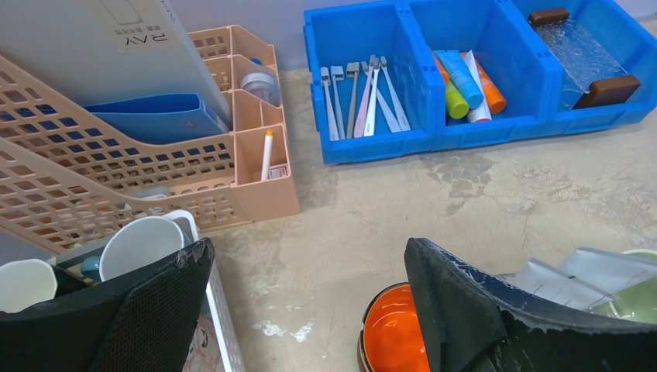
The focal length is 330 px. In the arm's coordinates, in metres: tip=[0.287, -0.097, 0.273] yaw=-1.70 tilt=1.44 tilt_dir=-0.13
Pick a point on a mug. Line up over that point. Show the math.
Mug: at (151, 236)
Where the gripper would land: (339, 347)
Gap right in the image: about -0.190 m
Gap up in the image: about 0.092 m
Image right, in the arm's axes = (cos(yaw), sin(yaw)) = (cos(-1.70), sin(-1.70)) = (-0.129, -0.992)
Image up, in the arm's axes = (-sin(yaw), cos(yaw)) = (0.992, -0.129)
Move = gap right * image right + gap up * image up = -0.190 * (-0.129, -0.992) + 0.092 * (0.992, -0.129) = (0.116, 0.177) m
New position = tip + move = (0.287, -0.097) + (0.116, 0.177) = (0.403, 0.080) m
Length of the move = sqrt(0.116^2 + 0.177^2) = 0.212 m
Lined up already (within 0.02 m)? 0.212 >= 0.02, so no
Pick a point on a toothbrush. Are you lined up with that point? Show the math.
Toothbrush: at (402, 119)
Where the gripper would land: (339, 347)
Gap right in the image: about 0.104 m
Gap up in the image: about 0.318 m
Image right, in the arm's axes = (cos(yaw), sin(yaw)) = (cos(-1.70), sin(-1.70)) = (-0.129, -0.992)
Image up, in the arm's axes = (-sin(yaw), cos(yaw)) = (0.992, -0.129)
Move = gap right * image right + gap up * image up = 0.104 * (-0.129, -0.992) + 0.318 * (0.992, -0.129) = (0.302, -0.144) m
New position = tip + move = (0.287, -0.097) + (0.302, -0.144) = (0.589, -0.241) m
Length of the move = sqrt(0.302^2 + (-0.144)^2) = 0.335 m
Lined up (within 0.02 m)? 0.335 >= 0.02, so no
